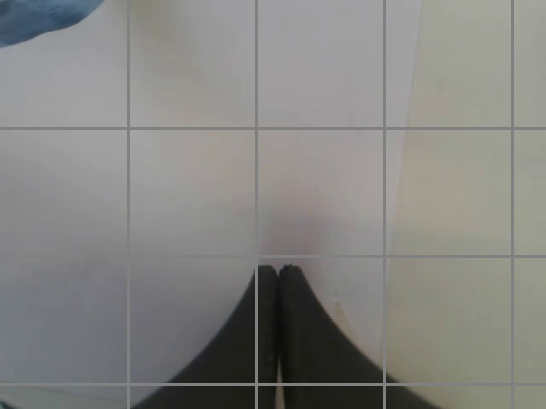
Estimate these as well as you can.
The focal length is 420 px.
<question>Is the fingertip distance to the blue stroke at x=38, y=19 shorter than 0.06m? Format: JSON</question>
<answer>{"result": false}</answer>
